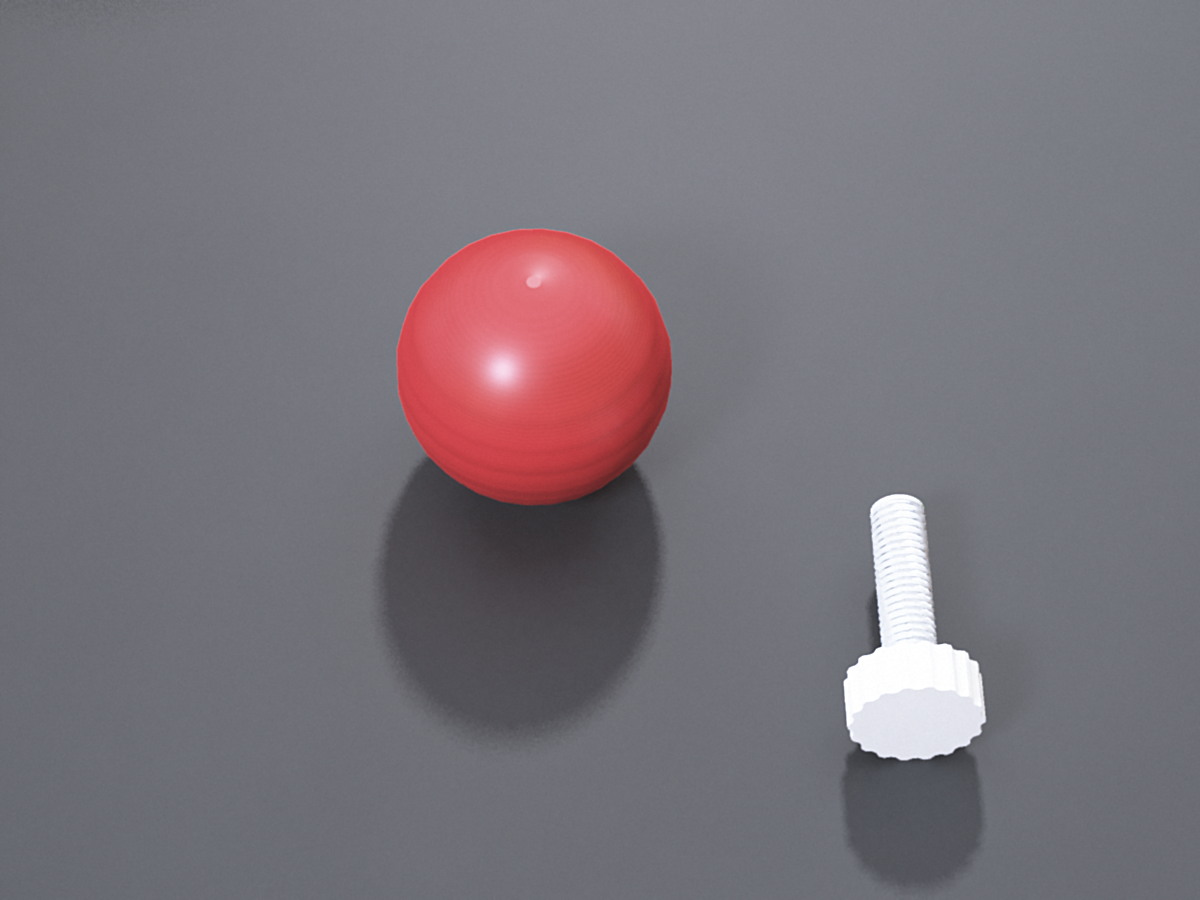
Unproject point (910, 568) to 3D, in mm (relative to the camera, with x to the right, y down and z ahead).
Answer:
(44, 17, 648)

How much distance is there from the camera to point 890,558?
65.0 cm

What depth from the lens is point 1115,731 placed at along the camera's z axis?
648 millimetres

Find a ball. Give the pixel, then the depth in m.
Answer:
(534, 366), 0.640 m

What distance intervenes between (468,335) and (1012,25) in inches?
5.05

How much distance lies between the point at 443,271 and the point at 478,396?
2.2 cm

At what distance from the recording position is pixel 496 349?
0.641 m

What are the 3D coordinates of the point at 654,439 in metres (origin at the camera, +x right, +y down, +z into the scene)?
(0.008, -0.002, 0.677)

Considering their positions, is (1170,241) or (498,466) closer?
(498,466)

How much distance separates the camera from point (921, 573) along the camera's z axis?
648mm

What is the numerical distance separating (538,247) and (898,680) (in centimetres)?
8.1

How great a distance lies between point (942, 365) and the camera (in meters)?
0.685

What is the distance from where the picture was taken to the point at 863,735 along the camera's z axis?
0.639m

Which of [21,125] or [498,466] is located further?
[21,125]

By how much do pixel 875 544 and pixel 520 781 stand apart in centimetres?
6.2

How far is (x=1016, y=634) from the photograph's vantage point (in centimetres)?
65.7

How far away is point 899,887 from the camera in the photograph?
633 millimetres

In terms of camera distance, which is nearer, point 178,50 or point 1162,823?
point 1162,823
